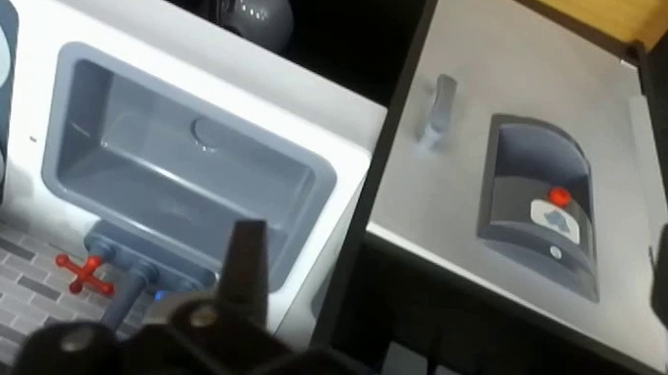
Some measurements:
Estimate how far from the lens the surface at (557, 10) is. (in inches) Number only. 39.1
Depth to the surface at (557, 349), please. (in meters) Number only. 0.531
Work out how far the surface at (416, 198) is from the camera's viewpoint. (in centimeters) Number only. 57.0
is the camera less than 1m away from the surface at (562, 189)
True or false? true
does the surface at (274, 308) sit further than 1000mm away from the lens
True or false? false
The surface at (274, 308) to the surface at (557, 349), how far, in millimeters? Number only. 297
